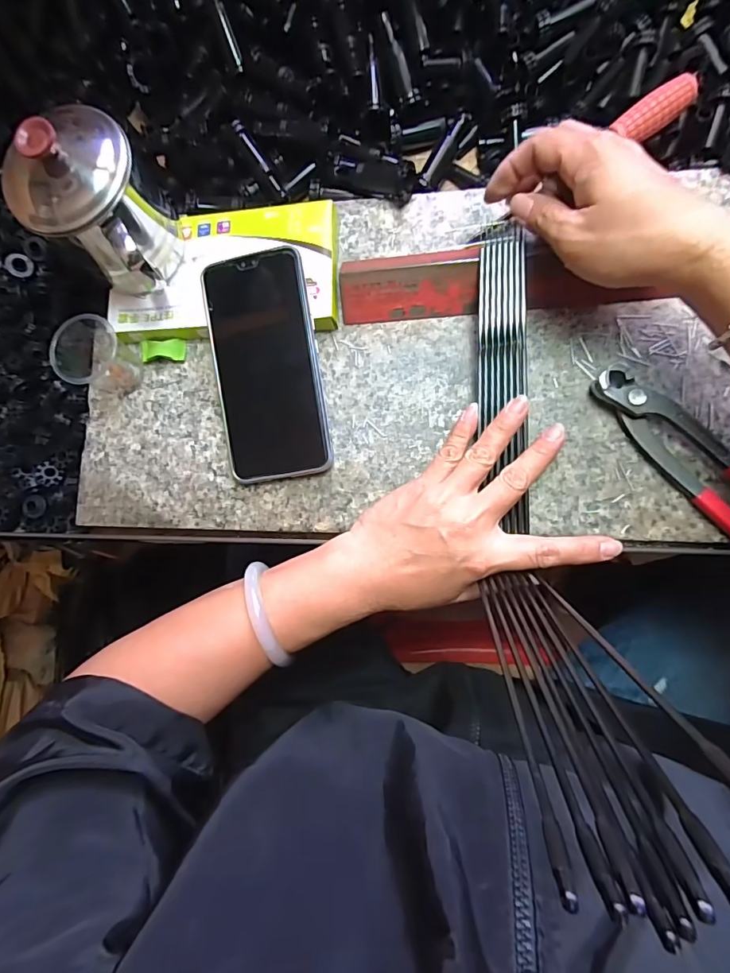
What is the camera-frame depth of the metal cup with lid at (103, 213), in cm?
29.8
